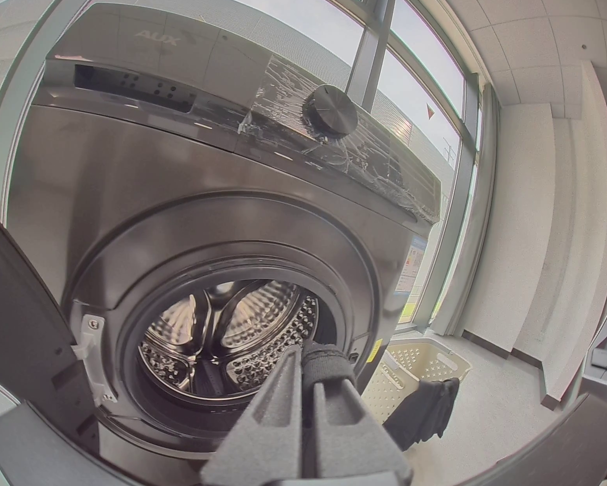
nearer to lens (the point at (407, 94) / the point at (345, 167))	The point at (345, 167)
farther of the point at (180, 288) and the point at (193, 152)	The point at (180, 288)
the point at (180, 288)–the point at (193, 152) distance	0.13 meters
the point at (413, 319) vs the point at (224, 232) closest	The point at (224, 232)
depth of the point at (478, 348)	1.54 meters
